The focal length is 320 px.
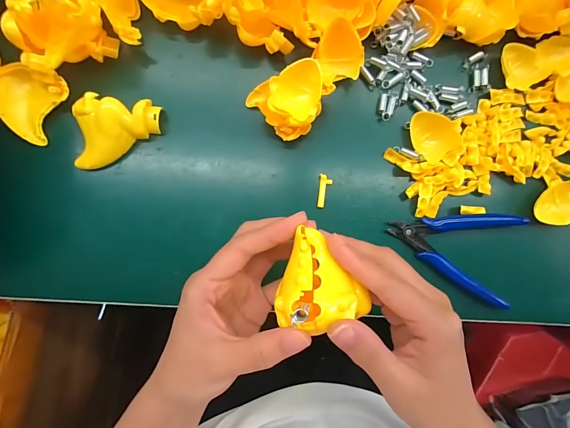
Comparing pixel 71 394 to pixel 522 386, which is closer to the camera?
pixel 71 394

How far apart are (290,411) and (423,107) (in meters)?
0.307

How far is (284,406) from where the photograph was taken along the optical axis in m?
0.309

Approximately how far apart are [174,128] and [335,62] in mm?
150

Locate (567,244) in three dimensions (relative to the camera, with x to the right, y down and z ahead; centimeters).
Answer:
(36.7, 4.0, 39.5)

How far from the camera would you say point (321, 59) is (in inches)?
10.70

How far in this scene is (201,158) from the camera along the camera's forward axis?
0.284m

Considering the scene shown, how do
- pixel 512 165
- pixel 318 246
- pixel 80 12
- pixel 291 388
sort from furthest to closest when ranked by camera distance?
pixel 291 388, pixel 512 165, pixel 80 12, pixel 318 246

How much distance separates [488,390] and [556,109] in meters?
0.448

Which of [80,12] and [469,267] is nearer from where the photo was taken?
[80,12]

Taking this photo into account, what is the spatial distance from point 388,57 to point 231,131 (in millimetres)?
156

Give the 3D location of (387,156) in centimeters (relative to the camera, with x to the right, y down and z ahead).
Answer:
(9.2, -5.2, 28.4)

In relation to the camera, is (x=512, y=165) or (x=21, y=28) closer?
(x=21, y=28)

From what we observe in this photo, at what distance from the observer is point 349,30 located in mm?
255

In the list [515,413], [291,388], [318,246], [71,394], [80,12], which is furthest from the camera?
[515,413]

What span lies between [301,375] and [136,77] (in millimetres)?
306

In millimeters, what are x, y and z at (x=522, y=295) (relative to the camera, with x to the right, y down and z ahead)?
(356, 121, 460)

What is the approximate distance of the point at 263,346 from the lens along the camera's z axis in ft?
0.572

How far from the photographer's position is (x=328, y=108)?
1.012 feet

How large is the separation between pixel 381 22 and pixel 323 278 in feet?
0.742

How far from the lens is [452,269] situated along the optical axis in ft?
0.885

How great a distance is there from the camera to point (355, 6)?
0.267m

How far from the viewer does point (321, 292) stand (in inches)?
7.01
